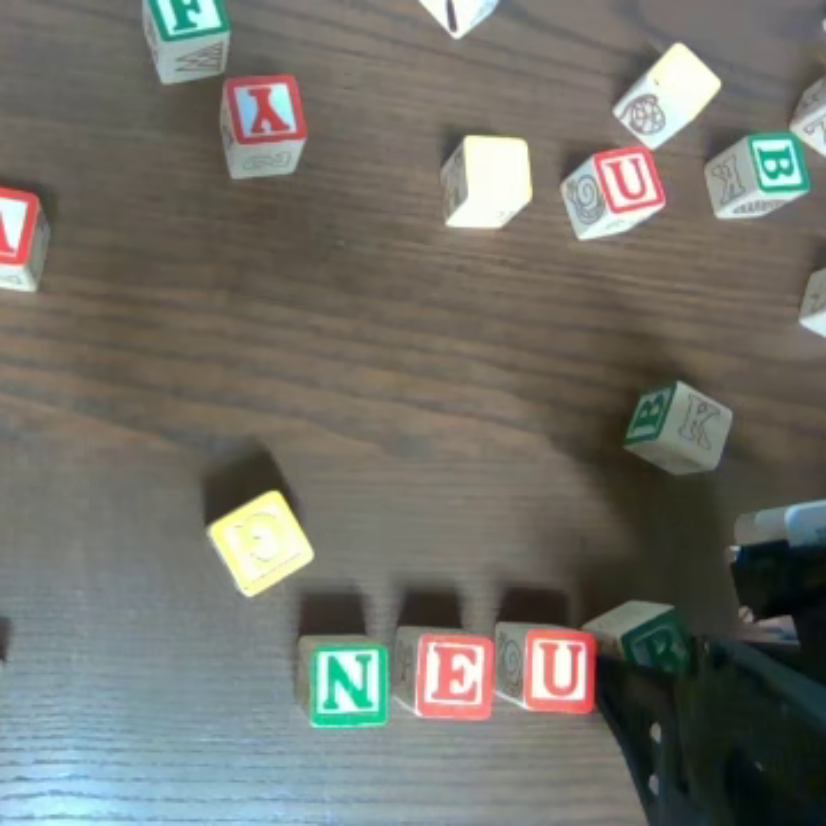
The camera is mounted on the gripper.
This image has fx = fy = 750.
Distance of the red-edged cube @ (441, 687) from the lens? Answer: 283 millimetres
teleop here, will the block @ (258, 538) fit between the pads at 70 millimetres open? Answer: yes
